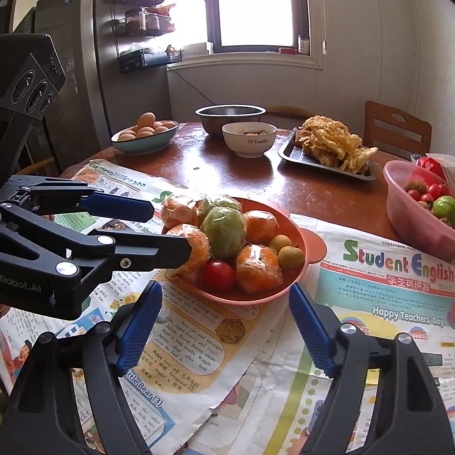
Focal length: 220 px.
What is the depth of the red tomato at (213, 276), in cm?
18.8
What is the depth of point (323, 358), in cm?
6.6
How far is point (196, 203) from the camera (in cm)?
23.7
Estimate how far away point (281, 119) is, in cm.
109.2
